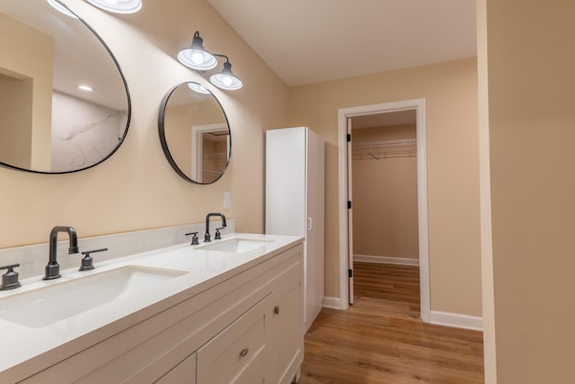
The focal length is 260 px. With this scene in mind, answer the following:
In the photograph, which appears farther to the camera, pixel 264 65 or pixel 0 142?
pixel 264 65

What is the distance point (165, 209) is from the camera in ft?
4.70

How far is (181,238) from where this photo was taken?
4.91 ft

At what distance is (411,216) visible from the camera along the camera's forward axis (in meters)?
4.43

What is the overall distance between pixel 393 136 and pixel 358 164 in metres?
0.78

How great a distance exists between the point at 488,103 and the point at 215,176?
152 centimetres

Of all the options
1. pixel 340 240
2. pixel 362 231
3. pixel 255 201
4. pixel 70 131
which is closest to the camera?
pixel 70 131

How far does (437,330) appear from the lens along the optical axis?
234cm

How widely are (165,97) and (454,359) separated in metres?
2.63

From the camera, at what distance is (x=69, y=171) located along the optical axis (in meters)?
1.01

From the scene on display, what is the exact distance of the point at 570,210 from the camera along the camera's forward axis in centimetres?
92

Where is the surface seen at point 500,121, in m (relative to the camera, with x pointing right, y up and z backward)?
(0.82, 0.27, -0.98)

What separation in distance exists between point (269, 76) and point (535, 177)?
7.63ft

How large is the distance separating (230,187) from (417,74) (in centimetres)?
218

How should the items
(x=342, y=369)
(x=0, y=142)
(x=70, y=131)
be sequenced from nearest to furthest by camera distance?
(x=0, y=142)
(x=70, y=131)
(x=342, y=369)

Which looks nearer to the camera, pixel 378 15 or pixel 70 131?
pixel 70 131

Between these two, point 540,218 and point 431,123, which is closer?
point 540,218

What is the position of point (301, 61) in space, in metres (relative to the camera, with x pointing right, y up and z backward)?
(0.14, 1.28, -2.54)

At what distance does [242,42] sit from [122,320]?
221cm

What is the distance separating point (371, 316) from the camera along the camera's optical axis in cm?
261

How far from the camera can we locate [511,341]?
973 millimetres

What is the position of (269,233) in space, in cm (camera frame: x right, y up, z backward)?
(-16, -39, -246)

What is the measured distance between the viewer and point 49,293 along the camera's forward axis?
82cm
